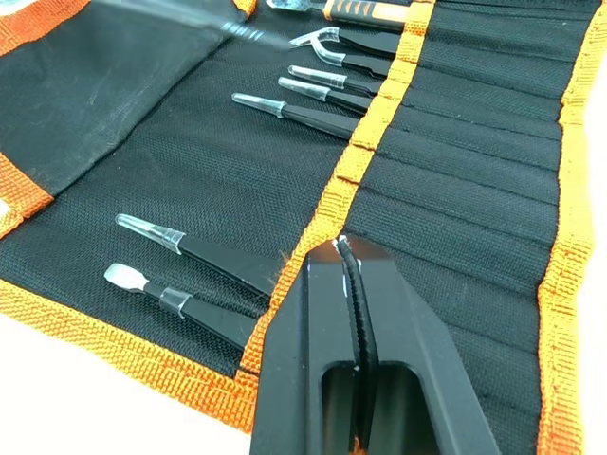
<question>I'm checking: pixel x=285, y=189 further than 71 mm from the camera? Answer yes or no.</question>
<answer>yes</answer>
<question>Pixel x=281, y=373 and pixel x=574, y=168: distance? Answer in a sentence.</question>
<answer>The distance separating pixel x=281, y=373 and pixel x=574, y=168 is roughly 121 mm.</answer>
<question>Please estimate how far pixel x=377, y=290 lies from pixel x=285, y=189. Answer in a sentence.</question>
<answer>A string stretched from pixel x=377, y=290 to pixel x=285, y=189 would measure 65 mm.</answer>
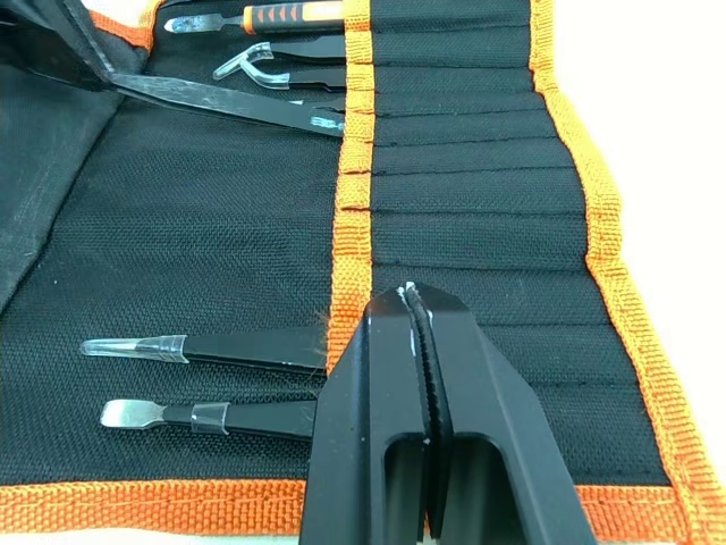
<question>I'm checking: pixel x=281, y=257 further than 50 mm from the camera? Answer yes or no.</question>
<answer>yes</answer>
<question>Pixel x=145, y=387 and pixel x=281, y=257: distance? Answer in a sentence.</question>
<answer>The distance separating pixel x=145, y=387 and pixel x=281, y=257 is roughly 45 mm.</answer>
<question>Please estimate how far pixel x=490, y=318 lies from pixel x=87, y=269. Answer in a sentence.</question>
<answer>A string stretched from pixel x=490, y=318 to pixel x=87, y=269 would measure 109 mm.</answer>
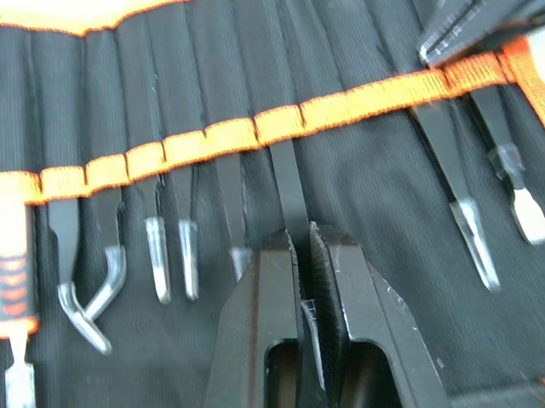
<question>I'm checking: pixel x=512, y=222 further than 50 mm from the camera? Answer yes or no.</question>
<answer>yes</answer>
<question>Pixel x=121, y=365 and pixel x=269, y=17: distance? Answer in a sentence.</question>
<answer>The distance separating pixel x=121, y=365 and pixel x=269, y=17 is roughly 129 mm.</answer>
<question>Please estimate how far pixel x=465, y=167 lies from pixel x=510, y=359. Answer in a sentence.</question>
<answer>A string stretched from pixel x=465, y=167 to pixel x=510, y=359 would measure 55 mm.</answer>
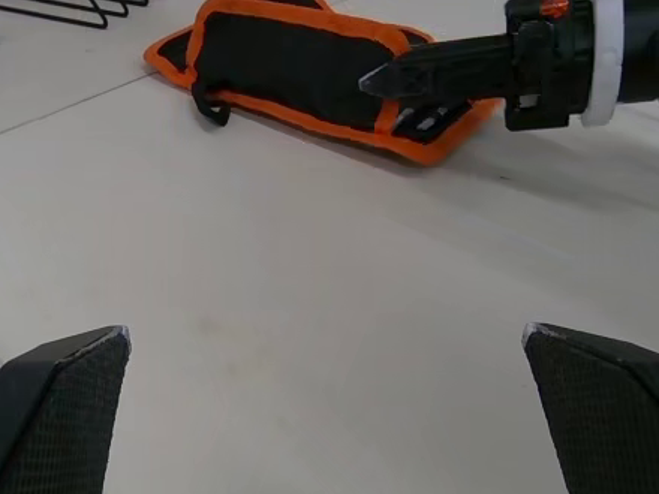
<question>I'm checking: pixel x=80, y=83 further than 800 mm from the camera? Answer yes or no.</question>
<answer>no</answer>
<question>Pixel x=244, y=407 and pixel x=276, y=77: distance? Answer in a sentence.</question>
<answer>The distance separating pixel x=244, y=407 and pixel x=276, y=77 is roughly 205 mm.</answer>
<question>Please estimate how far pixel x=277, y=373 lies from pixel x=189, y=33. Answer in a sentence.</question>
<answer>A string stretched from pixel x=277, y=373 to pixel x=189, y=33 would measure 271 mm.</answer>
